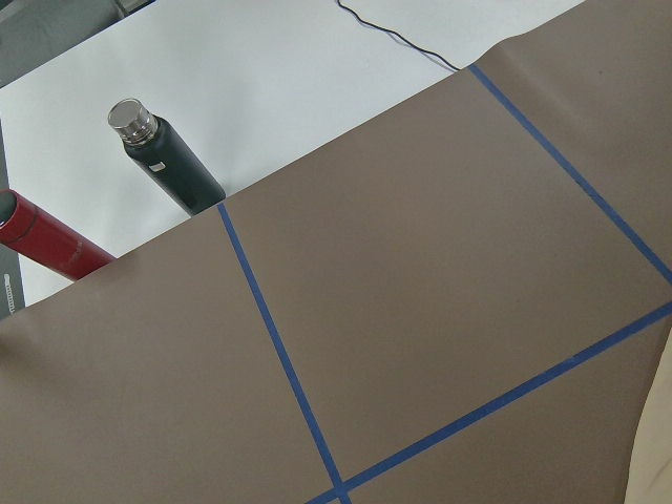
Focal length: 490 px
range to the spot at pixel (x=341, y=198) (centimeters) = 63.9
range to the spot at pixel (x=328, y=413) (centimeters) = 52.8
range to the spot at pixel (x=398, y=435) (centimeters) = 50.2
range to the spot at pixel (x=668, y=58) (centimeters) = 61.2
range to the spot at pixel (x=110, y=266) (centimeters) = 68.0
